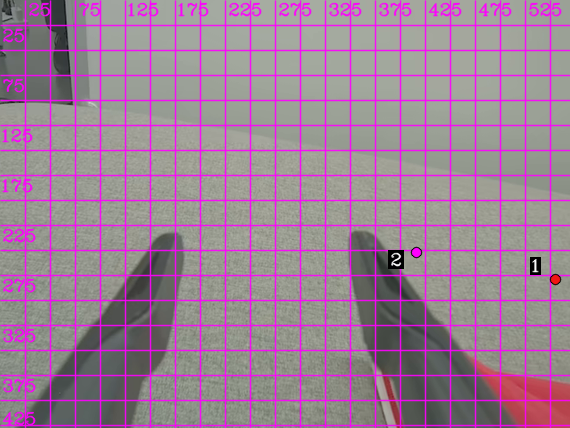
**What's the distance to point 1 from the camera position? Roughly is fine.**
Roughly 0.33 m.

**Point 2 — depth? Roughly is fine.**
Around 0.32 m.

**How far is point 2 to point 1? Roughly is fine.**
Around 0.11 m.

